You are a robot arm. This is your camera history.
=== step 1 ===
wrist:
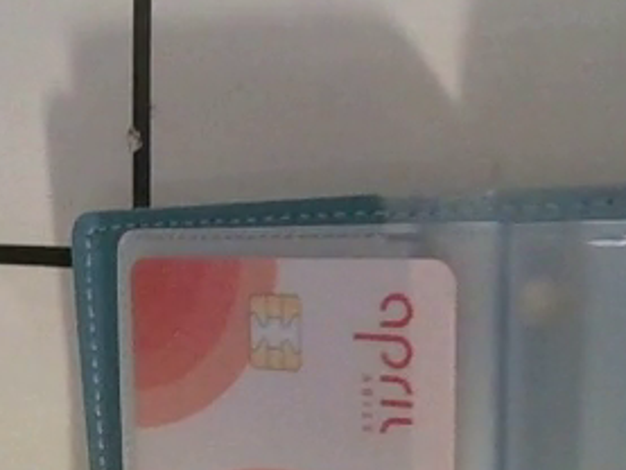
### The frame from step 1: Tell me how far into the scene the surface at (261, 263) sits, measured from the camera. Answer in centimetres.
Somewhere near 13.7 cm.

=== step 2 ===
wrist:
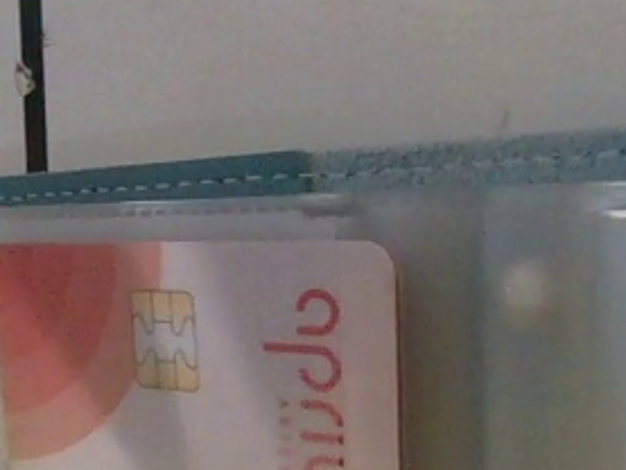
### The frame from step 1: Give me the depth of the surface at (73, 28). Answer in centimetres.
It's about 16.4 cm away.

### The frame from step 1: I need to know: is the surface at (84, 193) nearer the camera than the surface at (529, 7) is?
no

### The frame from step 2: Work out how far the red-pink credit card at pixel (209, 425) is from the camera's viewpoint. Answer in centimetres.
The red-pink credit card at pixel (209, 425) sits about 9.6 cm away.

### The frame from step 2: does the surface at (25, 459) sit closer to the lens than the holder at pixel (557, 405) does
no

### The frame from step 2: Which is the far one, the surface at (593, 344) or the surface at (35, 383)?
It's the surface at (35, 383).

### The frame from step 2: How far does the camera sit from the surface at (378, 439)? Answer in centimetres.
8.8 cm from the camera.

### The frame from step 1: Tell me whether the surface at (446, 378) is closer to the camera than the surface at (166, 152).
yes

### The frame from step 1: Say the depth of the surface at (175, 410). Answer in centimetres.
Estimated at 14.2 cm.

